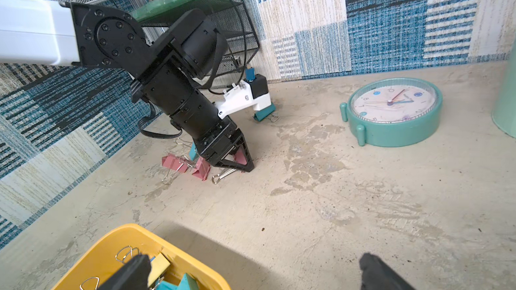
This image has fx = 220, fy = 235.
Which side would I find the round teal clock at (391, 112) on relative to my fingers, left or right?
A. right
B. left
A
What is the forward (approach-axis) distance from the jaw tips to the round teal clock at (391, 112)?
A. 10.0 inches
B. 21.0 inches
A
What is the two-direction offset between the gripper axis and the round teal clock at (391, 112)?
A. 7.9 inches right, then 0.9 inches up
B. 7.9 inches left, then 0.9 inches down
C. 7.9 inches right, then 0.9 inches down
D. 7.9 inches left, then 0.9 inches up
C
